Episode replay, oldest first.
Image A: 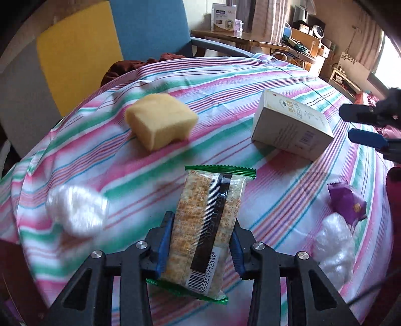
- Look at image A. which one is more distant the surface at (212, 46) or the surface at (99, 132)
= surface at (212, 46)
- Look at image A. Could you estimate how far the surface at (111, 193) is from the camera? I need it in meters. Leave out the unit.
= 0.132
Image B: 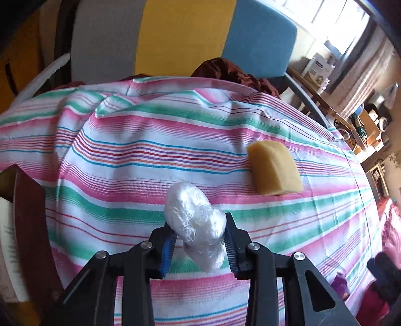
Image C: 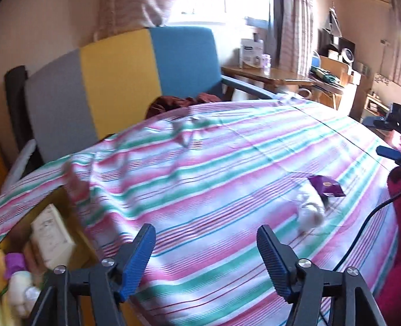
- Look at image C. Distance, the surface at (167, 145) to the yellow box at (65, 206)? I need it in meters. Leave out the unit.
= 0.252
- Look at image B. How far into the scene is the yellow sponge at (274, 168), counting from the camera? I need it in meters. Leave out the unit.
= 0.153
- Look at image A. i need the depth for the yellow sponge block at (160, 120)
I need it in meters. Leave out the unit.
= 0.138
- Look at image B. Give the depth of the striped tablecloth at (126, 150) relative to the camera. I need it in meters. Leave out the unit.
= 0.160
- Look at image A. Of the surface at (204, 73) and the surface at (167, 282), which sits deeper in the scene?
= surface at (204, 73)
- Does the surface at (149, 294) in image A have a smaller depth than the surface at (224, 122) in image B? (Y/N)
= Y
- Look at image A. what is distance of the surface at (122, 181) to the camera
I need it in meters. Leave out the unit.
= 0.140
